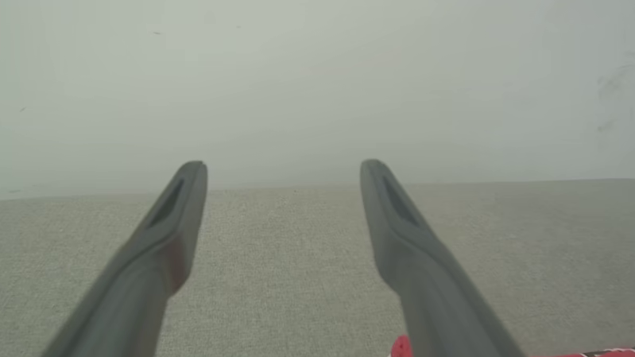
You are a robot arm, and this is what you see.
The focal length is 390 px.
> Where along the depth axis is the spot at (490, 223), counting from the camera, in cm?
44.1cm
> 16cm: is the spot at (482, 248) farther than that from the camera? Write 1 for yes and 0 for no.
1
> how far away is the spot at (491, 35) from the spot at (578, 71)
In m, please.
0.209m
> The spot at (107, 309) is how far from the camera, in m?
0.063m
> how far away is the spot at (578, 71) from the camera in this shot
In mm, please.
723mm
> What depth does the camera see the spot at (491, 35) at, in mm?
653mm
